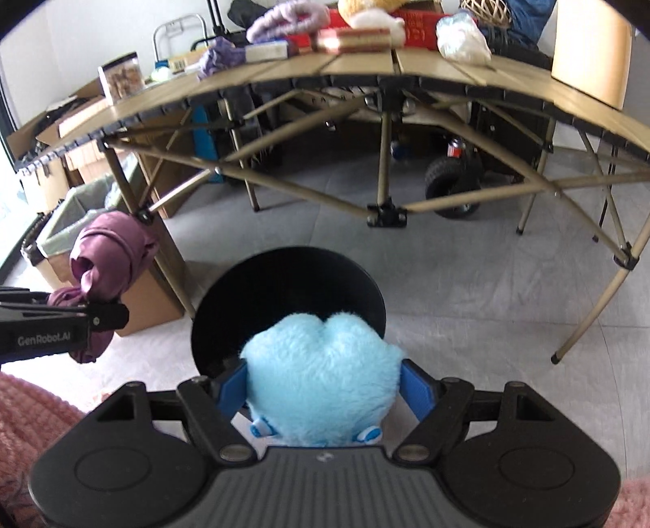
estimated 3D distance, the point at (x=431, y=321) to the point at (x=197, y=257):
25.7 inches
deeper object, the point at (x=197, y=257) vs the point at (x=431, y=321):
the point at (x=197, y=257)
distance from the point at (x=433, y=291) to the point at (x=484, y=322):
5.5 inches
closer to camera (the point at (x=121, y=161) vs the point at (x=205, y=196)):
the point at (x=121, y=161)
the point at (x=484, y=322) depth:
23.6 inches
